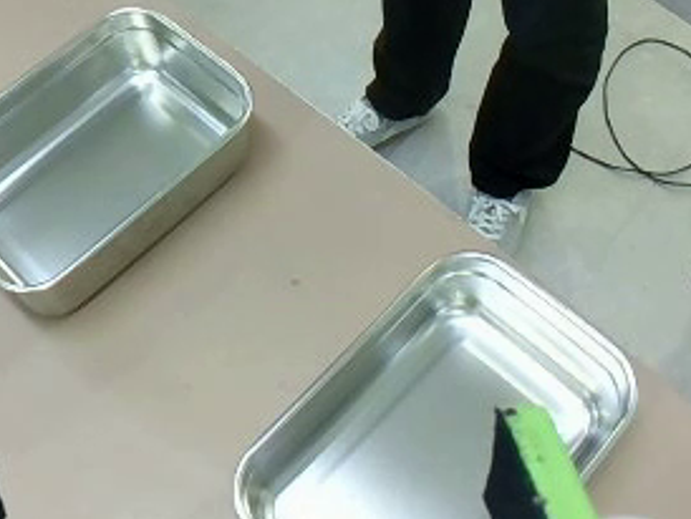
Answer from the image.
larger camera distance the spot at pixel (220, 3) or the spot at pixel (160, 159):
spot at pixel (220, 3)
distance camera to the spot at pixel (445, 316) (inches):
19.2
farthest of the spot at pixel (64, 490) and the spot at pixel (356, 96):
spot at pixel (356, 96)
